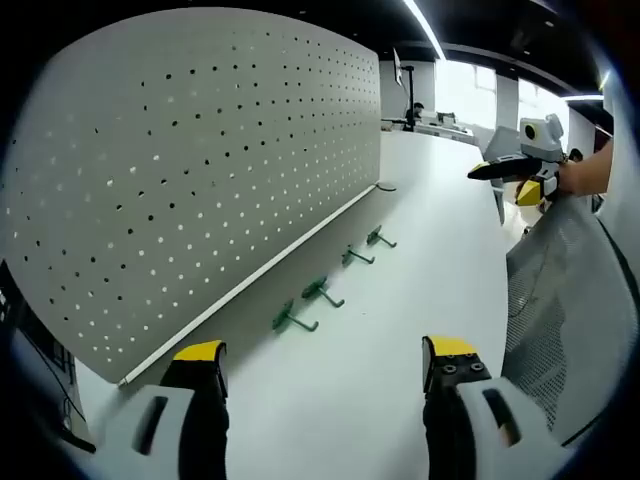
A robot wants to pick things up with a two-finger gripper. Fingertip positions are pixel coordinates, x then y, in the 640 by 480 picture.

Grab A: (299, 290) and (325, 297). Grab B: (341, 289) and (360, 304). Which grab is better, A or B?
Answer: A

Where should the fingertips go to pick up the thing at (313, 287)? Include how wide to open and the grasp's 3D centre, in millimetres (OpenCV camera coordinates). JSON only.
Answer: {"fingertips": [[294, 285], [335, 296]], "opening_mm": 58, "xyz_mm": [-10, 61, 272]}

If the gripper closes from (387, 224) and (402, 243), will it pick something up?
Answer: No

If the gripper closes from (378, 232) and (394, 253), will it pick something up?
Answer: No

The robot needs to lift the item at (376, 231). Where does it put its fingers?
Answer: [[361, 237], [390, 240]]

